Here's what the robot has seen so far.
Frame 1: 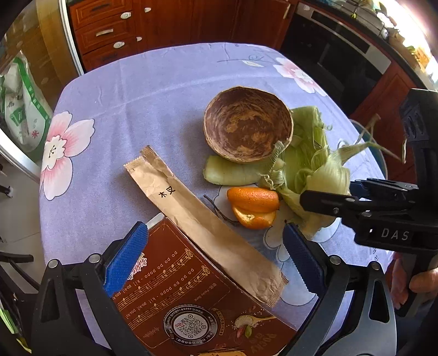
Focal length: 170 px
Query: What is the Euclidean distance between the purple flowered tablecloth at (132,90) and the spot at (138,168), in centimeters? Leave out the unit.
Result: 15.7
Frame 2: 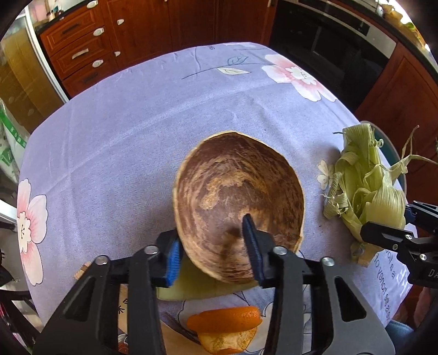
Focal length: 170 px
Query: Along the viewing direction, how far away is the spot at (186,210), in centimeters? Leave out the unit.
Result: 11.1
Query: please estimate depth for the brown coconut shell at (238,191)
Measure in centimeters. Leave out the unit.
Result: 13.7
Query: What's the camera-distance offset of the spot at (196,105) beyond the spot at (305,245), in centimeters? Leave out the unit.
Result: 6.5
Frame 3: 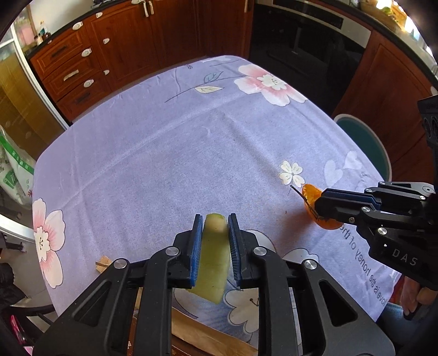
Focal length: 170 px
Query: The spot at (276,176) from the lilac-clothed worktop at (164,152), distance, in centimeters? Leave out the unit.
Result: 14.8
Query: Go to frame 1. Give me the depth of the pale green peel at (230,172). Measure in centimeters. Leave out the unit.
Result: 16.8
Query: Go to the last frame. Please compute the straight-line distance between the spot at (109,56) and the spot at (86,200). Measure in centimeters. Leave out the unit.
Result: 112.4
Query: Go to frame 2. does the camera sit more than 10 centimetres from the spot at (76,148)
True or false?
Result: true
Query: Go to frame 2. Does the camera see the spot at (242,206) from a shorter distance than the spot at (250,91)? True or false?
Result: true
